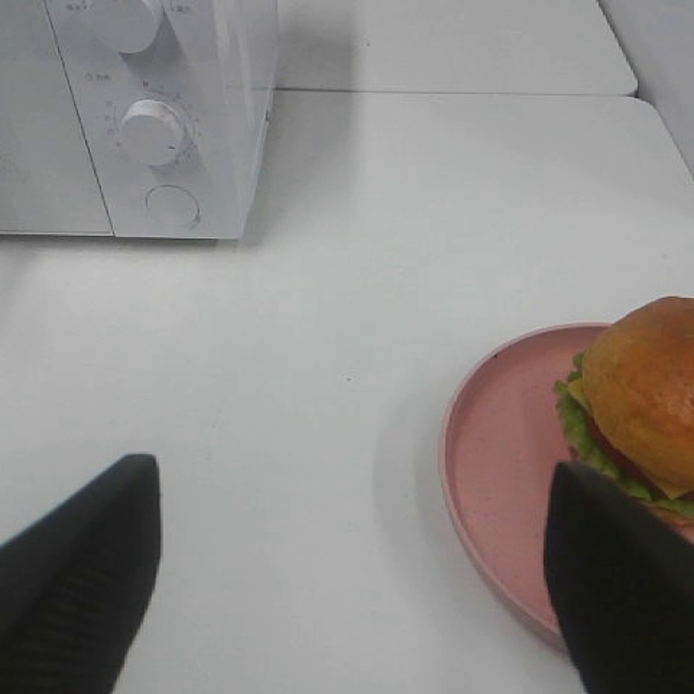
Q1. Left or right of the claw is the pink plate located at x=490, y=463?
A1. Right.

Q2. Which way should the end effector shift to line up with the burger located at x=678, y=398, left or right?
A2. Right.

